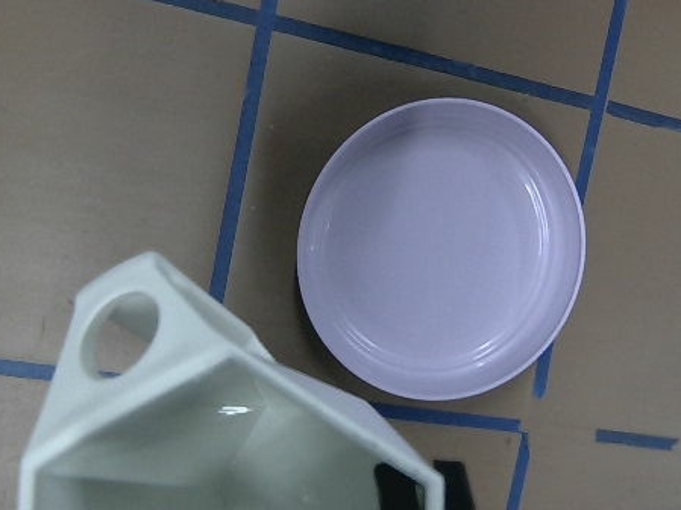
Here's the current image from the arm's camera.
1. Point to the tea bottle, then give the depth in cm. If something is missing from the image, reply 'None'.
None
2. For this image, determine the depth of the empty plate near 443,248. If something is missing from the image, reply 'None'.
about 47.5 cm
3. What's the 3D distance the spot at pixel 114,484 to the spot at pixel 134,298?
about 4.8 cm
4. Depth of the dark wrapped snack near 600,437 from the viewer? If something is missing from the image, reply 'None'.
None
